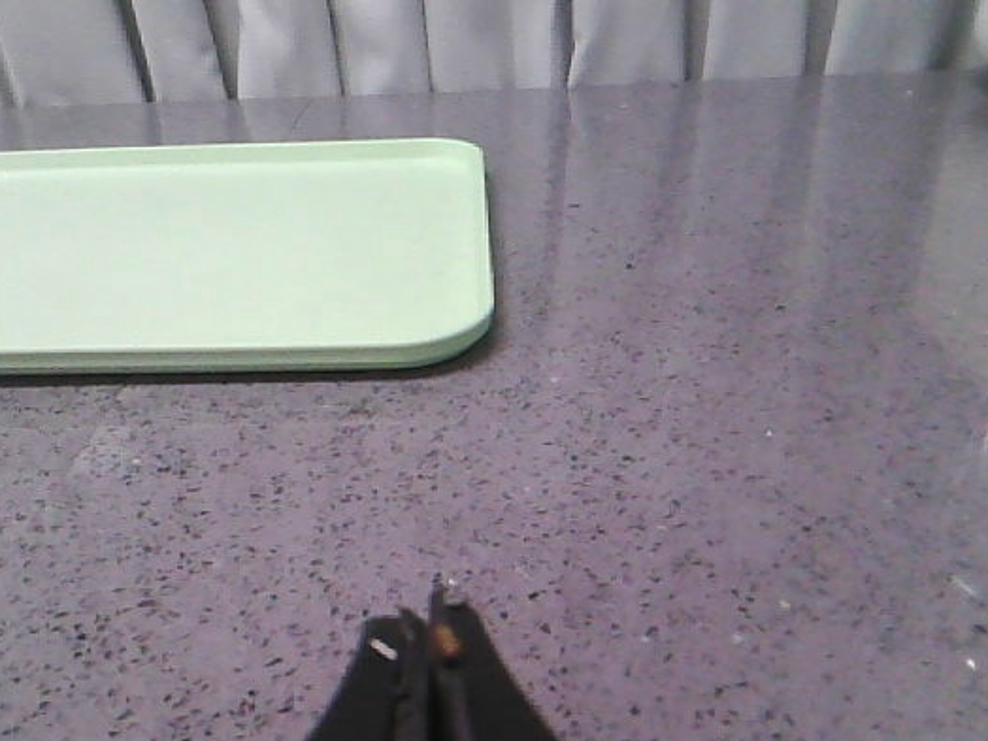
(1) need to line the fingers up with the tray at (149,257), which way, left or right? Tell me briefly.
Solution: From what I can see, left.
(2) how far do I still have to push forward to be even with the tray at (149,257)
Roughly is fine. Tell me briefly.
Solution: About 0.32 meters.
